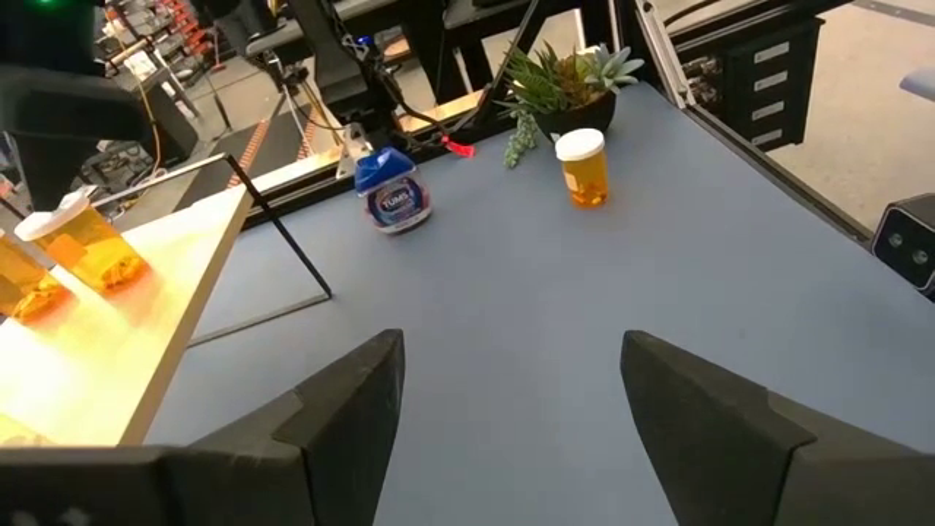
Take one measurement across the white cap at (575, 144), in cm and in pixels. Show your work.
True size ≈ 4.6 cm
Opposite edges: (555, 144), (604, 144)
Size in pixels = 604 − 555 = 49 px
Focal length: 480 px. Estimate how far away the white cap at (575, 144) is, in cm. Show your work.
Distance from the camera = focal length × true size / size in pixels = 480 × 4.6 / 49 = 45.1 cm
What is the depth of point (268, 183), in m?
0.756
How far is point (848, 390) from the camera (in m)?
0.272
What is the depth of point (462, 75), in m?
1.113
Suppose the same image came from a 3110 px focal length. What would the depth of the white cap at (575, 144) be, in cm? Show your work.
Distance from the camera = focal length × true size / size in pixels = 3110 × 4.6 / 49 = 292.0 cm
